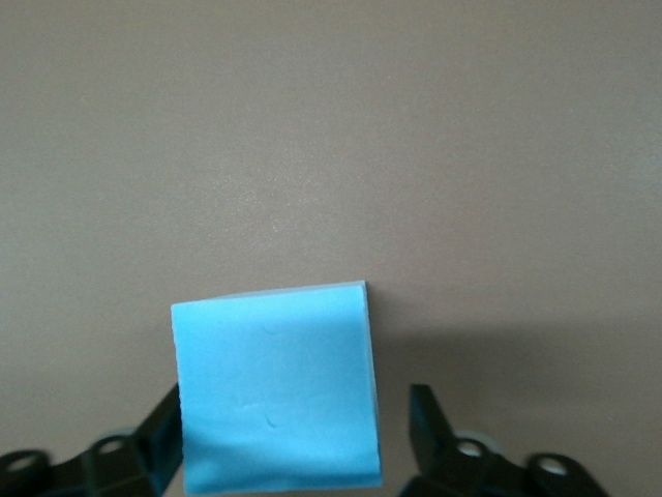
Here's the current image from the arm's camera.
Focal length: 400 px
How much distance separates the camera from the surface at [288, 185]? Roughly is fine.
19 centimeters
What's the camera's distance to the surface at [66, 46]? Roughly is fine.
20 centimeters
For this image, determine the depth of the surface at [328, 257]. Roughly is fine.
18 centimeters
